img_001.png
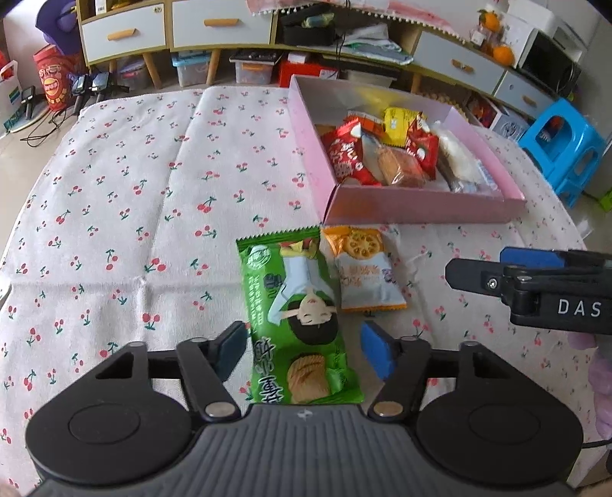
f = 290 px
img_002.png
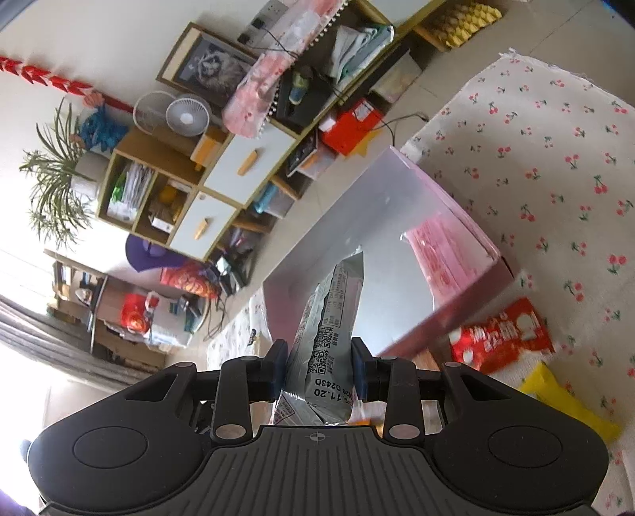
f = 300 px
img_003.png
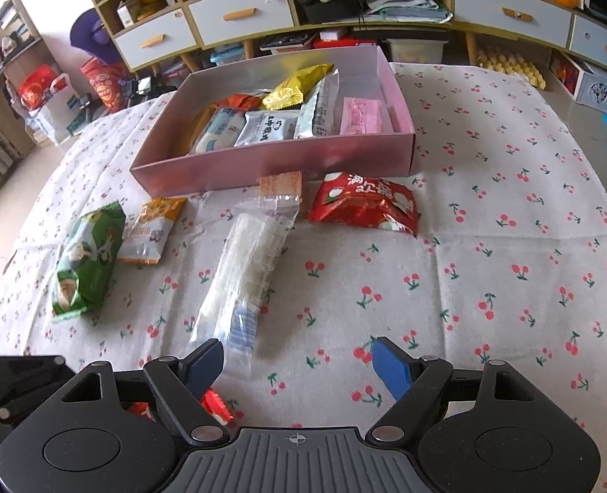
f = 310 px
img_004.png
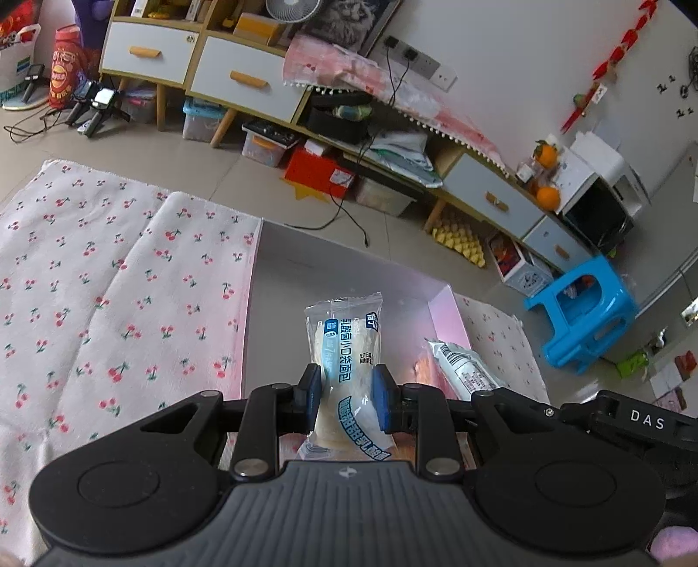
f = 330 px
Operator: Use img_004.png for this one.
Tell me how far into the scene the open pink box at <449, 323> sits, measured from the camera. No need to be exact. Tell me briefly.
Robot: The depth is 39 cm.
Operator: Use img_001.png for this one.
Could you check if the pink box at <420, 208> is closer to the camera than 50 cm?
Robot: Yep
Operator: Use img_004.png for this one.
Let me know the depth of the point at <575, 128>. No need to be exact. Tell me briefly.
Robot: About 104 cm.
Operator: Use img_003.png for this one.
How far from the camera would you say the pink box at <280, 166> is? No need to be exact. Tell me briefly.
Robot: Its depth is about 25 cm.
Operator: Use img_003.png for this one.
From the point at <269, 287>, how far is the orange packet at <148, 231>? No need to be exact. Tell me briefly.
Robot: It's about 12 cm.
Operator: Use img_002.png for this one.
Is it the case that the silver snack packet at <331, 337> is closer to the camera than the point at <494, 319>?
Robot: Yep
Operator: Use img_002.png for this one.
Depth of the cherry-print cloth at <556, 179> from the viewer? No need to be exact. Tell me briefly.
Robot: I'd estimate 18 cm.
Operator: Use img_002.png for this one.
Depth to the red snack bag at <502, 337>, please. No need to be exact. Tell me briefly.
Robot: Depth: 17 cm.
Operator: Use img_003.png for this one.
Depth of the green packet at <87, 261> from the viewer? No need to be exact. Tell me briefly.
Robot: The camera is 21 cm from the green packet at <87, 261>.
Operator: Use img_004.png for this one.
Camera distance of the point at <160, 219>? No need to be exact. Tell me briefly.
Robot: Close to 30 cm.
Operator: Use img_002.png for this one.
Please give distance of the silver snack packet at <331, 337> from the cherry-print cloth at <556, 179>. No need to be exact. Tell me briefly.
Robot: Roughly 23 cm.
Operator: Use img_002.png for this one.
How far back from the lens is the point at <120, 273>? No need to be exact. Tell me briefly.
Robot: Somewhere near 169 cm.
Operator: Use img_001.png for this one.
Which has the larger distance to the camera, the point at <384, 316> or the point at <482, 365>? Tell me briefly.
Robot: Looks like the point at <384, 316>.
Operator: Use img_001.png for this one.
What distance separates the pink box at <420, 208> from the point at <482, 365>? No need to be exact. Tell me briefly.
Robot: I'd say 18 cm.
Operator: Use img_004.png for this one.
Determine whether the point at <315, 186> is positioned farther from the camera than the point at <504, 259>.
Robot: Nope
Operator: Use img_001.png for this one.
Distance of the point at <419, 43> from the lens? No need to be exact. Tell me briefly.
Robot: The point at <419, 43> sits about 79 cm away.
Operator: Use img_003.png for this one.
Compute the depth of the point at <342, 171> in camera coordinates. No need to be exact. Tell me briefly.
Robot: Estimated at 25 cm.
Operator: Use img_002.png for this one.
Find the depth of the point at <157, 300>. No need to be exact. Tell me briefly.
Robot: The point at <157, 300> sits about 168 cm away.
